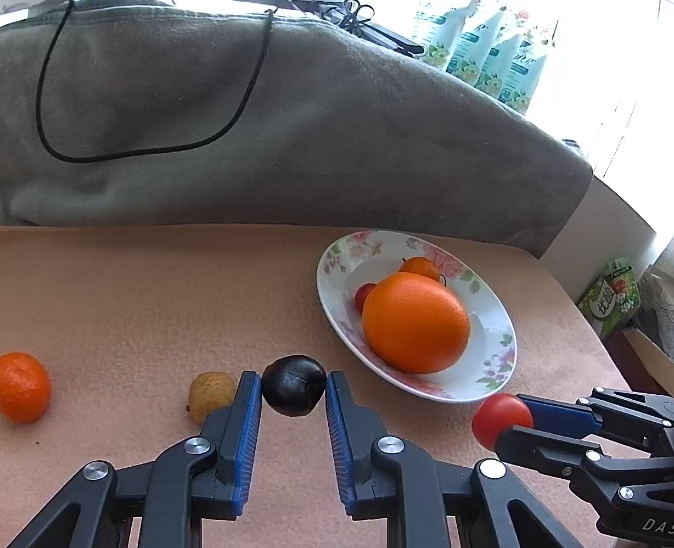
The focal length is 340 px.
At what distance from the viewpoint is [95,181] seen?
211mm

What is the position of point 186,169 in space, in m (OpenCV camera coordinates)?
(-0.111, -0.080, 0.227)

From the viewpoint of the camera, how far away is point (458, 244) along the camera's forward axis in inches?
15.70

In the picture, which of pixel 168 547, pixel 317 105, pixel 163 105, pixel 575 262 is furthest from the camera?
pixel 575 262

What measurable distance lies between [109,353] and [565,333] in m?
0.477

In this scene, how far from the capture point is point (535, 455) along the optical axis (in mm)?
117

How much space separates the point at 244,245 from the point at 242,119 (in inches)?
4.24

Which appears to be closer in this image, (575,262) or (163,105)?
(163,105)

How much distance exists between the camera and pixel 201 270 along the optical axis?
24.9 centimetres

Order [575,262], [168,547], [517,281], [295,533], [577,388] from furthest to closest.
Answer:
[575,262]
[517,281]
[577,388]
[295,533]
[168,547]

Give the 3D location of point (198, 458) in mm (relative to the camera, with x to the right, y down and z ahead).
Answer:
(-33, 45, 68)

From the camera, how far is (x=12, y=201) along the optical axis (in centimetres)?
19.2

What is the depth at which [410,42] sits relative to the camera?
0.894 ft

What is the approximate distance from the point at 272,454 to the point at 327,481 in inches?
1.37

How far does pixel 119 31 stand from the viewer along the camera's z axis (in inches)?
5.66

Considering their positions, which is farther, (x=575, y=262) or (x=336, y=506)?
(x=575, y=262)

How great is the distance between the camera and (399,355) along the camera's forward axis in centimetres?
20.8

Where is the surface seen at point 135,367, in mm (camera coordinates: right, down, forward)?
(-121, 56, 173)

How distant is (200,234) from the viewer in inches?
10.84

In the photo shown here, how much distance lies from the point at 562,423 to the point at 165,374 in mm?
231

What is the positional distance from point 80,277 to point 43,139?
0.110m

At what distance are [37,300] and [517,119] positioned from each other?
48.1cm

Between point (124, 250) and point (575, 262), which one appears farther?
point (575, 262)
